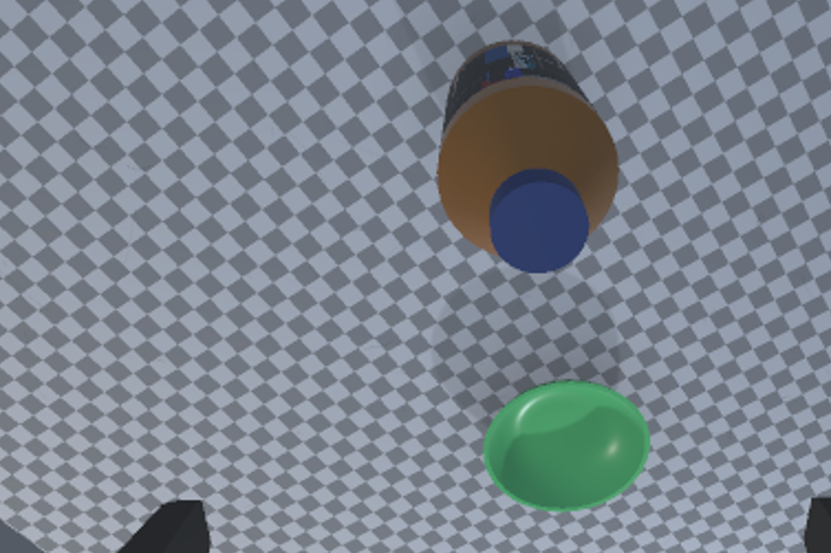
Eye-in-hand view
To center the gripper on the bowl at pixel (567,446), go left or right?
right
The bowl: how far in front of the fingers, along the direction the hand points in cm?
28.3 cm
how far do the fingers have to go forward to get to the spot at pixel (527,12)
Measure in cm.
27.1 cm
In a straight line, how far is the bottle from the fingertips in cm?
14.1 cm
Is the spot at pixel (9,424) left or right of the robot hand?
left
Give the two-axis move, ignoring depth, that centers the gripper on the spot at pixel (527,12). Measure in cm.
1.3 cm to the right; 5.8 cm up
